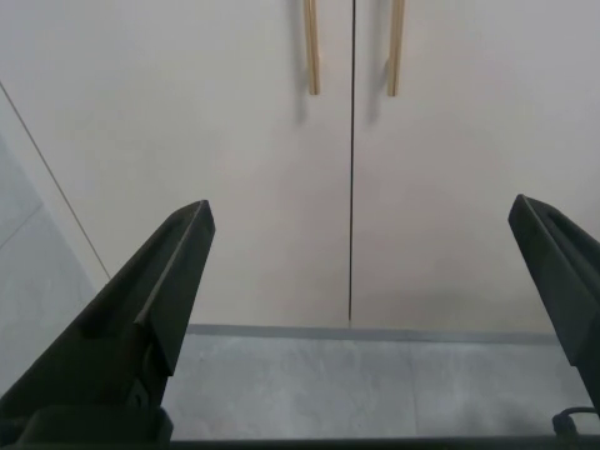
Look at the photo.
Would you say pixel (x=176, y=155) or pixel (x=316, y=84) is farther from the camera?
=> Pixel (x=176, y=155)
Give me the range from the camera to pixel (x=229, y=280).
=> 68.0 centimeters
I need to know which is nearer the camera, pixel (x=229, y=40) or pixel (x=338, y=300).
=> Pixel (x=229, y=40)
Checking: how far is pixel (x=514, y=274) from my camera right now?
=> 61.1 centimeters
